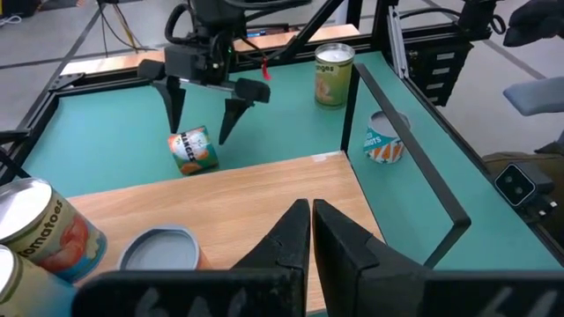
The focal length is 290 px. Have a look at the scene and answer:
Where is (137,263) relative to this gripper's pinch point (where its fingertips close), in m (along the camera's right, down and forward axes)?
(-0.128, 0.063, 0.116)

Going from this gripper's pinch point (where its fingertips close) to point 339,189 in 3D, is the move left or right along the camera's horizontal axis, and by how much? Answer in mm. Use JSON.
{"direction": "right", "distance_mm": 59}

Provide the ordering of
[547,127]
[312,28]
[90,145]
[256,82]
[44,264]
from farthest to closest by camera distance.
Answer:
[547,127] → [312,28] → [90,145] → [256,82] → [44,264]

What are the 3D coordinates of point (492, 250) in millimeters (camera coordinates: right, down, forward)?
(250, 108, 339)

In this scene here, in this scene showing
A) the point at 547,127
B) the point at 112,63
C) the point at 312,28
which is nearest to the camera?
the point at 312,28

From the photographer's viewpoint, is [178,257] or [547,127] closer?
[178,257]

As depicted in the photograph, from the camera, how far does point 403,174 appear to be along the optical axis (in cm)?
42.7

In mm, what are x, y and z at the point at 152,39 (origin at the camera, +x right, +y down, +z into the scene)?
(-1239, -1149, 2665)

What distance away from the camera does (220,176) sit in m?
0.386

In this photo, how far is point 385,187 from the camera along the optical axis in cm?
41.2

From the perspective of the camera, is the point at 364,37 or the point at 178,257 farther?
the point at 364,37

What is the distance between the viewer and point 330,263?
0.076m

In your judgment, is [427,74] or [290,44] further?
[427,74]

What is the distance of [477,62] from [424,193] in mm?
2366

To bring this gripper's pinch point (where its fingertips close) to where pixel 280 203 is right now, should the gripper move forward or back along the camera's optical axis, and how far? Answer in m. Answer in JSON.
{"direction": "forward", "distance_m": 0.241}

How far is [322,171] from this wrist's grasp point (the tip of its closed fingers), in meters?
0.276

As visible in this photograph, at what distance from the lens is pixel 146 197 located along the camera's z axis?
369mm

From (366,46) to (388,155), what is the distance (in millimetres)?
361

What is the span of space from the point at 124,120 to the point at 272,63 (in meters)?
0.332

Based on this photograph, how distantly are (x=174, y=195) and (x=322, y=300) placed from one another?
223mm

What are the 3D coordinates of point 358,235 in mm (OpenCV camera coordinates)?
(19, 19, 74)

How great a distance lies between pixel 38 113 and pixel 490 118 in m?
2.148

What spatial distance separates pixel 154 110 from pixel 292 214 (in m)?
0.555

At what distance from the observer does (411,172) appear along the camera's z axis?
0.430m

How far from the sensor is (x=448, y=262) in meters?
0.332

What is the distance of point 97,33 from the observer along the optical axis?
9.684ft

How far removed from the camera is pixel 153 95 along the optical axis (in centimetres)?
60.0
